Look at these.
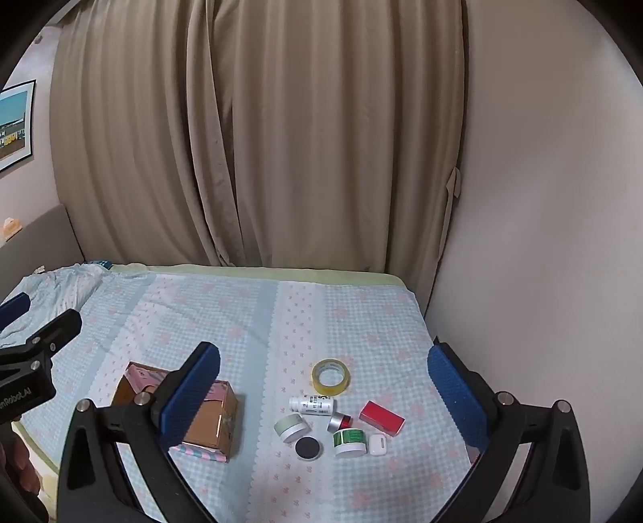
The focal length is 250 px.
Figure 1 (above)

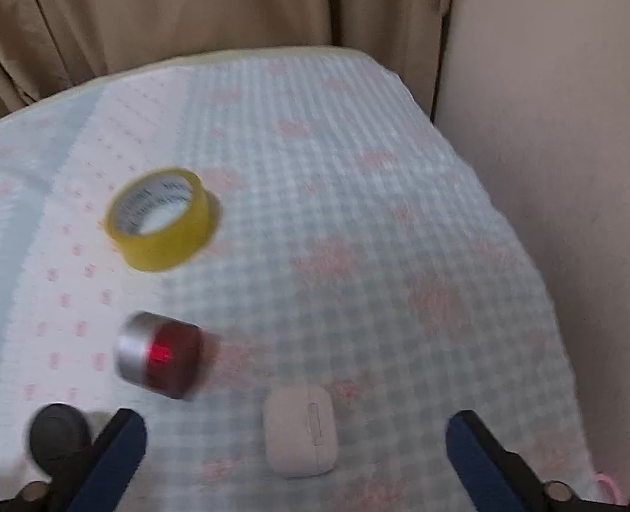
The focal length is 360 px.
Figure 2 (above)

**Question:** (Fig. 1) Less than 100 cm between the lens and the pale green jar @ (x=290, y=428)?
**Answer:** yes

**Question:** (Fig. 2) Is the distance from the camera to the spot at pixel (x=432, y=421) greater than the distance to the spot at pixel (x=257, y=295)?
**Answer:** no

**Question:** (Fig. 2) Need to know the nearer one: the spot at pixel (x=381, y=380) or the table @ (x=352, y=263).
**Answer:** Going with the spot at pixel (x=381, y=380).

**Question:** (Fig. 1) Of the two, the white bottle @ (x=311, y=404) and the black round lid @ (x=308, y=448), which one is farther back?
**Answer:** I'd go with the white bottle.

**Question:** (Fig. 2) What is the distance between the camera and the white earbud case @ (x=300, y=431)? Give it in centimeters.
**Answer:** It's roughly 20.0 cm from the lens.

